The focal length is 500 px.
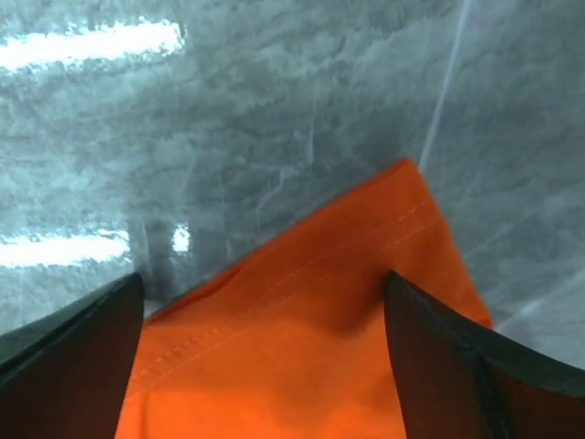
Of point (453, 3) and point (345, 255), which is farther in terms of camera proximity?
point (345, 255)

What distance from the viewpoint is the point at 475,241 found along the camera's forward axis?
14.8cm

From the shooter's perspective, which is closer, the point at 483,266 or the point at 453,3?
the point at 453,3

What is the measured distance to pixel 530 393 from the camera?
0.210 ft

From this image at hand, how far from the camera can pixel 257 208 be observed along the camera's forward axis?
14.1 centimetres

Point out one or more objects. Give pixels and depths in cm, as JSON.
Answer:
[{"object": "orange cloth", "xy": [281, 429], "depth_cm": 17.1}]

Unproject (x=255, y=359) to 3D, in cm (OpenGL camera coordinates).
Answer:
(-1.2, -4.5, -15.9)

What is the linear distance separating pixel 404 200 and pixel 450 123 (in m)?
0.02

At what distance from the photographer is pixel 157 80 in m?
0.13

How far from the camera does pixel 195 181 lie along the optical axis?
0.450 ft

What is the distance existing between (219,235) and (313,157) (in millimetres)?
36

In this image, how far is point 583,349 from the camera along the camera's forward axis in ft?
0.54

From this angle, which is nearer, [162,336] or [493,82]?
[493,82]

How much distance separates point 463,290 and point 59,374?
0.12m

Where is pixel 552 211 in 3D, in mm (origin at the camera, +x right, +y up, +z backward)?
(76, 2, -145)

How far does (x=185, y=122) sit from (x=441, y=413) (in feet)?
0.30

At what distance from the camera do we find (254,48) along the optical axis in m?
0.12

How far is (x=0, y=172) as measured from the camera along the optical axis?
0.13 metres
